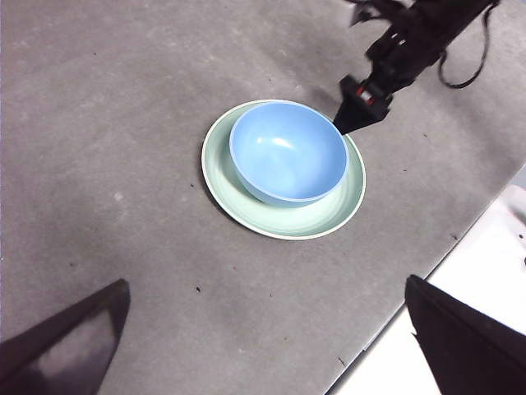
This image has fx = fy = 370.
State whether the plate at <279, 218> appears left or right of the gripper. right
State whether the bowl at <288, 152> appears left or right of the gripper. right
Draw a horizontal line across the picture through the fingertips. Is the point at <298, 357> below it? yes
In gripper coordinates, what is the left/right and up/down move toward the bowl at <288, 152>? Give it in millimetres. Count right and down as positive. [24, 41]
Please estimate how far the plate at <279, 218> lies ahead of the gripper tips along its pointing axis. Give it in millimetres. 288
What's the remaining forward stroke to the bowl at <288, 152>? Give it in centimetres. 36.1
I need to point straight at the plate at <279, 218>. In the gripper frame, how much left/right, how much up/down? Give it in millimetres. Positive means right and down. [11, 101]
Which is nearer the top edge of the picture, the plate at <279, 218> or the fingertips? the plate at <279, 218>
